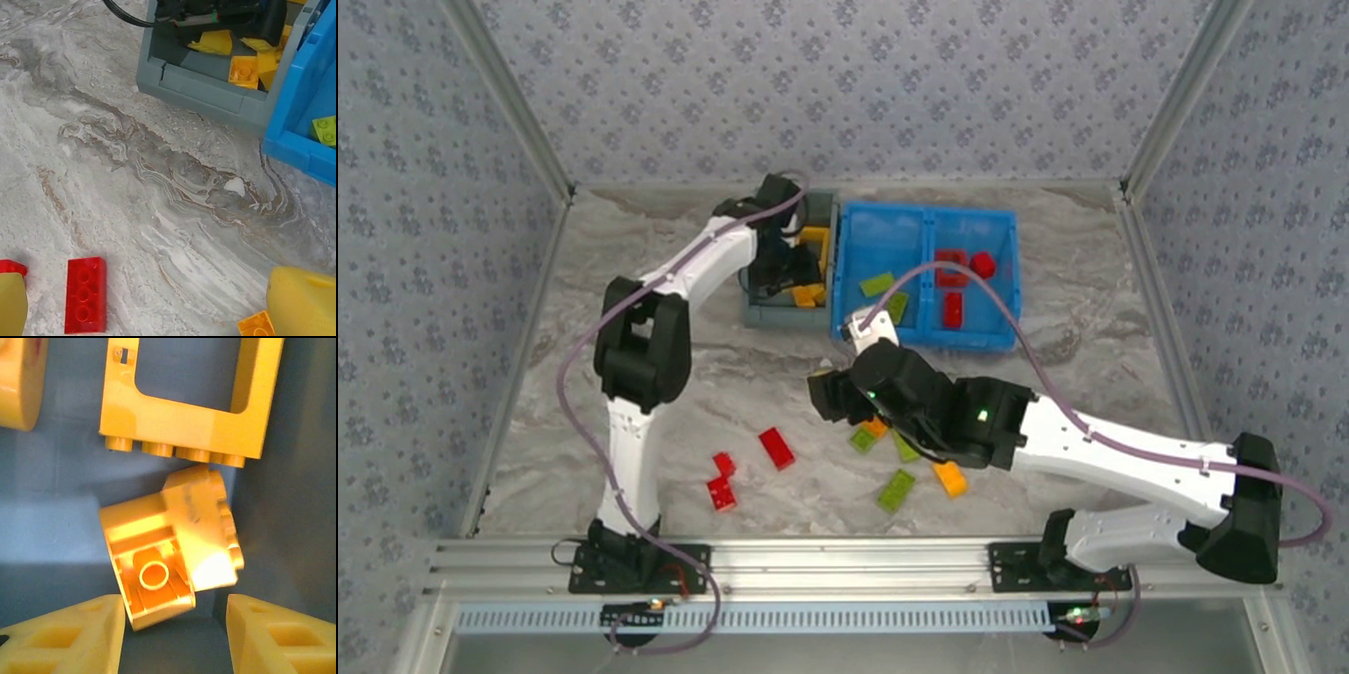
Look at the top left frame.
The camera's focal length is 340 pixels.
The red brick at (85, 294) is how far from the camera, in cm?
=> The range from the camera to the red brick at (85, 294) is 30.7 cm.
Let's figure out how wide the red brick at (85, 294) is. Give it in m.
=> Side to side, the width of the red brick at (85, 294) is about 0.036 m.
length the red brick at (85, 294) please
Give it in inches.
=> At full length, the red brick at (85, 294) measures close to 2.5 in.
